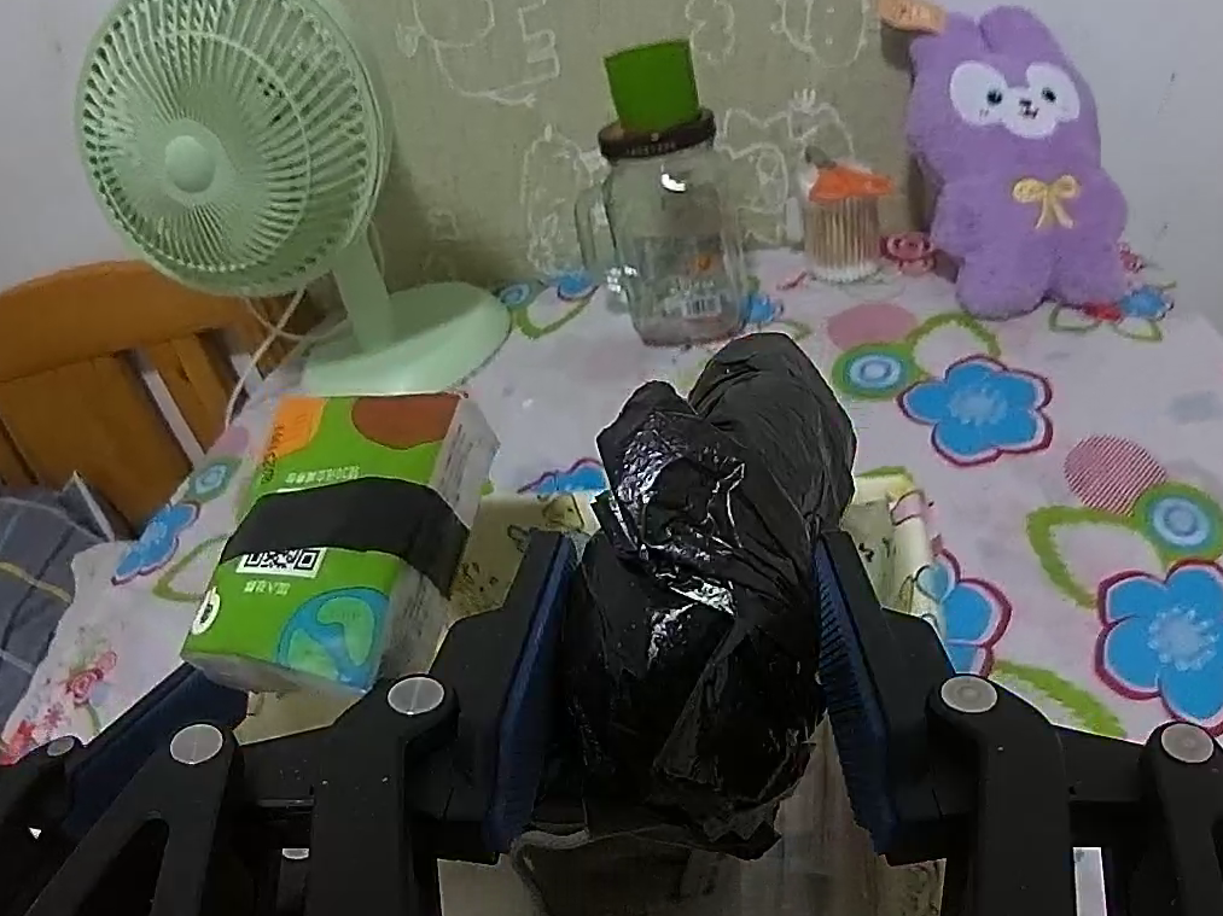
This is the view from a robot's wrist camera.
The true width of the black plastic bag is 3.4 centimeters.
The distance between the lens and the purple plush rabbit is 42.4 centimeters.
